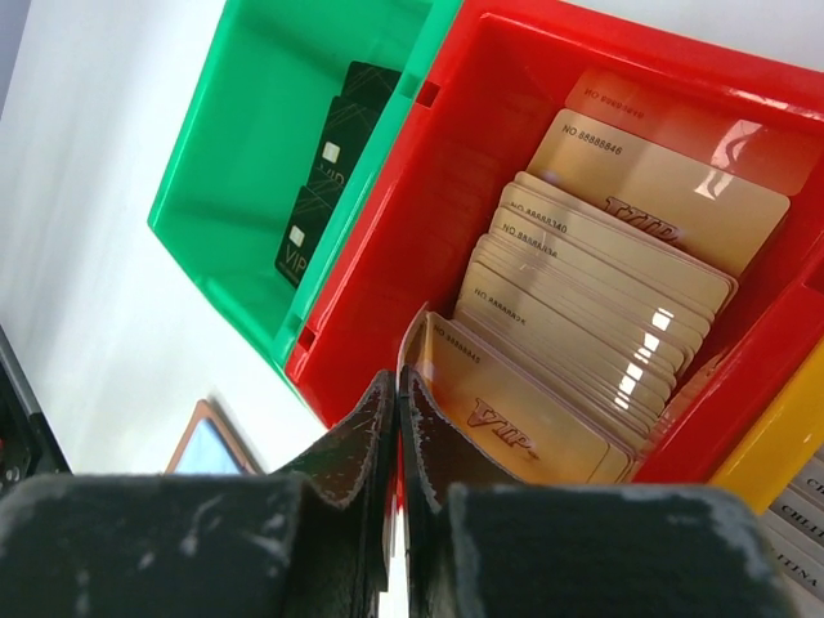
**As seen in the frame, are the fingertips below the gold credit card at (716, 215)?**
yes

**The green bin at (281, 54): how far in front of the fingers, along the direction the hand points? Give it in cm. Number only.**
16.1

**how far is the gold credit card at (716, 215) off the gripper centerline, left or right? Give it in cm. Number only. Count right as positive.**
+10.2

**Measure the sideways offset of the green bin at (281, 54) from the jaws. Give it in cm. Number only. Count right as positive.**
-5.6

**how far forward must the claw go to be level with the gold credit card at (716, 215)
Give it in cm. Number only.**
4.7

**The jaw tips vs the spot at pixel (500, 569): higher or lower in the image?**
higher

